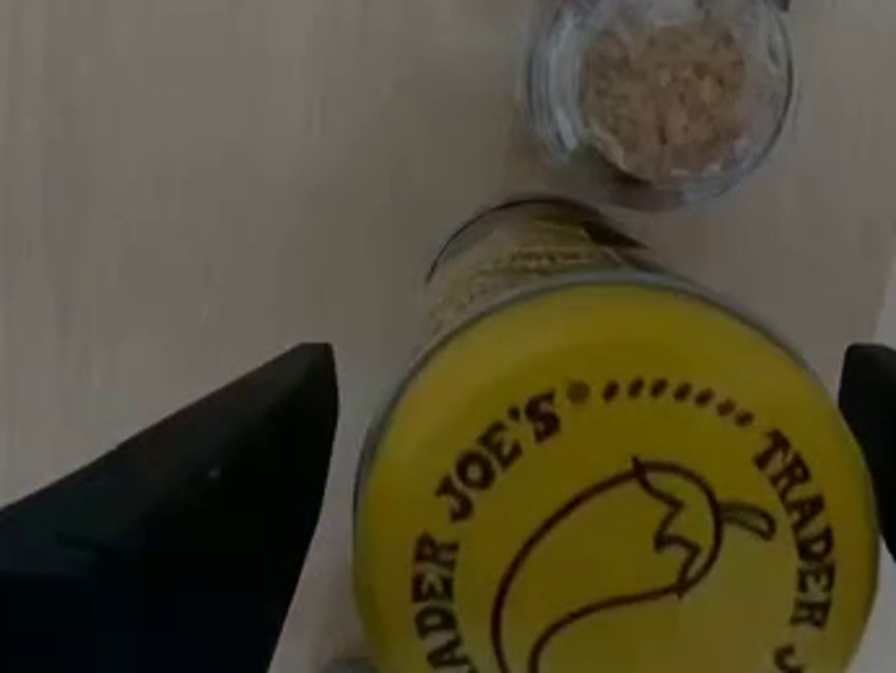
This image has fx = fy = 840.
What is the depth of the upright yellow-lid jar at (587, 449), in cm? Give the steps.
True size ≈ 4.3 cm
Endpoints: (364, 449), (858, 449)
Size in pixels = 858 − 364 = 494 px
Distance = focal length × true size ÷ size in pixels = 840 × 4.3 ÷ 494 = 7.3 cm
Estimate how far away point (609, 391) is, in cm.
7.0
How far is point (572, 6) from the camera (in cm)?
12.2
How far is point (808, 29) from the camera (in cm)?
17.5
